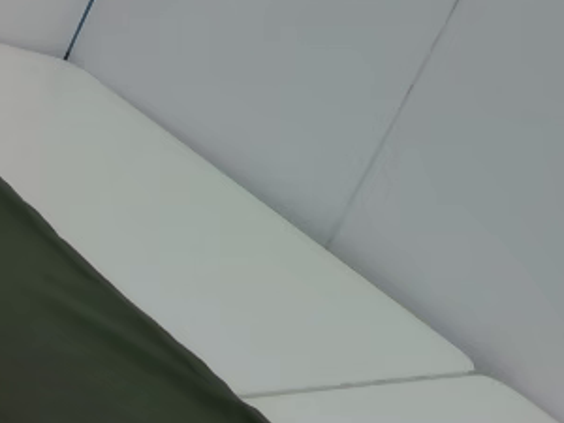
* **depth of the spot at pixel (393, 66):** 1032 millimeters.
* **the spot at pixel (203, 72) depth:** 1150 millimeters.
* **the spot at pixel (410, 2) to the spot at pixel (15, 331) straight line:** 551 millimeters.
